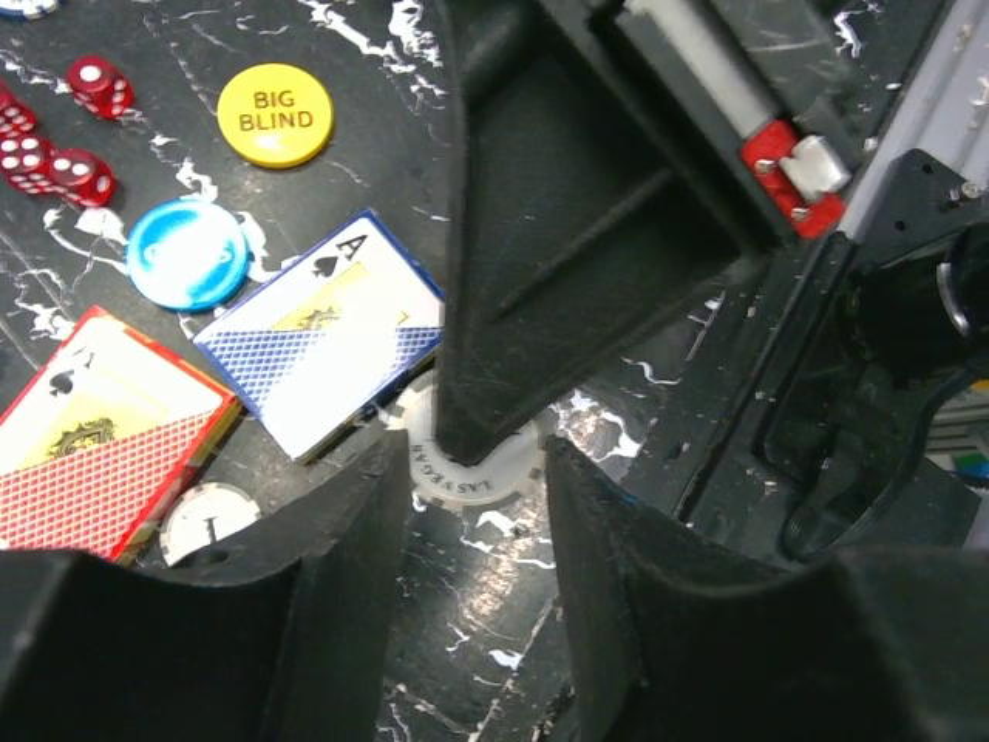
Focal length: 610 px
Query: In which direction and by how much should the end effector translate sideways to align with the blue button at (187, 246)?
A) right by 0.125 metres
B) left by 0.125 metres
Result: B
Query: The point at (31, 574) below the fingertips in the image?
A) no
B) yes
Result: B
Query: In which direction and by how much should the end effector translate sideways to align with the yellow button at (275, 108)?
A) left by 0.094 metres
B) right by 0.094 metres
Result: A
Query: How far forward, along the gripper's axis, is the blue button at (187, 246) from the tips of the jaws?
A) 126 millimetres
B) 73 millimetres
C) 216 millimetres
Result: A
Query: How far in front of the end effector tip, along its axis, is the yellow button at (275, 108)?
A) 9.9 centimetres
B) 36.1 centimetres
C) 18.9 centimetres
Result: C
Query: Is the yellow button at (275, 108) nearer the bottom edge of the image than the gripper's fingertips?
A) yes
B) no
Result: B
